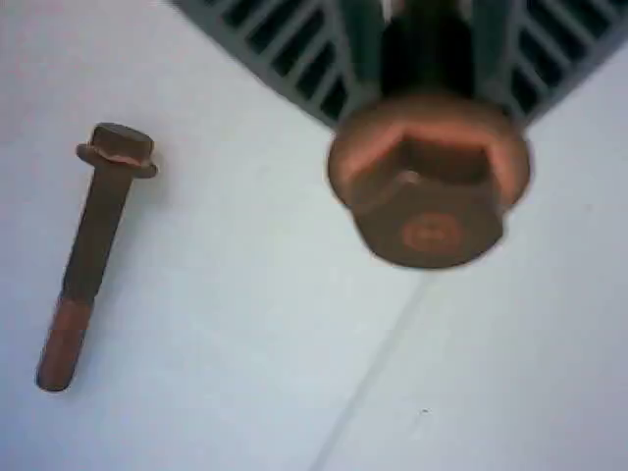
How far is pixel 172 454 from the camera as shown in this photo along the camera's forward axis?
23.9 centimetres

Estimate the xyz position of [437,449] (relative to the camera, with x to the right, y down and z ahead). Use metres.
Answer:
(0.065, 0.112, 0.234)

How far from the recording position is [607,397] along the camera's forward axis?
233 mm

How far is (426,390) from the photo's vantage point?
23.9cm

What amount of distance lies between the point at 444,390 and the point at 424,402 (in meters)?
0.013

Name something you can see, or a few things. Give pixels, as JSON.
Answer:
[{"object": "copper-coloured bolt", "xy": [429, 187]}]

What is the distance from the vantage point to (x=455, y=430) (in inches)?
9.24

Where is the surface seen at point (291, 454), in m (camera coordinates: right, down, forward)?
(-0.012, 0.117, 0.237)

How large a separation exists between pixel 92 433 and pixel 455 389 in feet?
0.652

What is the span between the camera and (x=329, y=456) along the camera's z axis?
236mm

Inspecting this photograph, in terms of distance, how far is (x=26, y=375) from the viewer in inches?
9.78

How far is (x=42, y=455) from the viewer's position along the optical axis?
0.798ft

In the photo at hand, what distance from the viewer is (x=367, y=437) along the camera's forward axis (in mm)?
236

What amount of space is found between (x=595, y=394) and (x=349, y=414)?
0.129 metres

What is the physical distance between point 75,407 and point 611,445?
287 mm
